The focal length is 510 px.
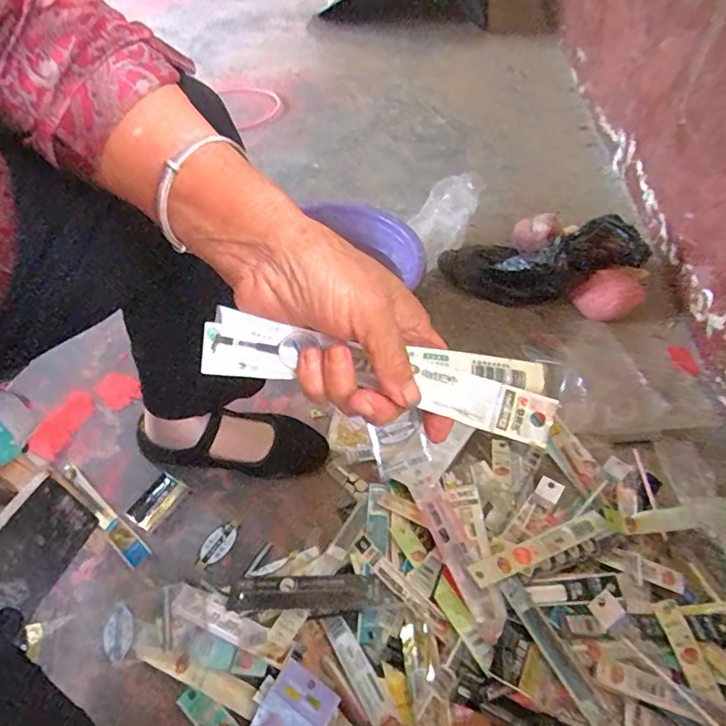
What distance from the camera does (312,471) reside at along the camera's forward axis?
628 mm

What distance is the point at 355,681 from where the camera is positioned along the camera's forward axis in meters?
0.46

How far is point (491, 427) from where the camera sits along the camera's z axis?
0.26 m

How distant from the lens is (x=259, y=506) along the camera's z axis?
60.2 centimetres

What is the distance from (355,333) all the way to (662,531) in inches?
20.64

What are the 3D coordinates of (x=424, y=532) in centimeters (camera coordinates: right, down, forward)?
(6.8, 18.7, 56.5)

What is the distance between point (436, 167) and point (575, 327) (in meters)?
0.52

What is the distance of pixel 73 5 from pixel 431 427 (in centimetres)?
27.6

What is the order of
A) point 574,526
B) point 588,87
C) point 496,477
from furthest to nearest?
point 588,87
point 496,477
point 574,526

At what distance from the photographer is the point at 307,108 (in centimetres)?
136.4

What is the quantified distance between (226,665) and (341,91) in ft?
4.38

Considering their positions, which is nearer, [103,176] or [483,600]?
[103,176]

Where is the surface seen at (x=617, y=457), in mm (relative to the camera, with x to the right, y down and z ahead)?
(326, 121, 653)

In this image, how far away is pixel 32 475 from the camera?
0.47 meters

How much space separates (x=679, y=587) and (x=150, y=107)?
2.115ft

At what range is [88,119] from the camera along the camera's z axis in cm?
25.3

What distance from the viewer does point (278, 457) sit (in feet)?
2.07

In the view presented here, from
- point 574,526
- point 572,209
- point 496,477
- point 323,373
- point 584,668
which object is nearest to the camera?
point 323,373

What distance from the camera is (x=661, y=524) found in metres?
0.58

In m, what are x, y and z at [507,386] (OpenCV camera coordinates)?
(0.074, 0.012, 0.263)

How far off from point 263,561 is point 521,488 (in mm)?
313

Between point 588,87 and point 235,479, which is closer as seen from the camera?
point 235,479

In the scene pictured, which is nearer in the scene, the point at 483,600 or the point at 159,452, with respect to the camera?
the point at 483,600
